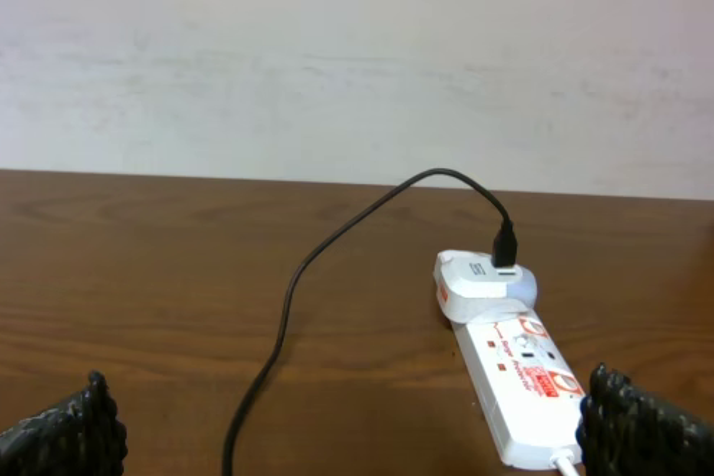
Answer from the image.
If you index the photo as a matrix with rows counted from the top, does the charger near (x=290, y=301) sit in a later row than the socket near (x=529, y=381)? -> no
To shift a digital zoom from framing the socket near (x=529, y=381) to framing the charger near (x=290, y=301), which horizontal direction must the view pan in the image, left or right? -> left
With image x growing to the right, if the target is the socket near (x=529, y=381) and the gripper is at the charger near (x=290, y=301), is the error (target x minus gripper x) positive or negative? -> positive
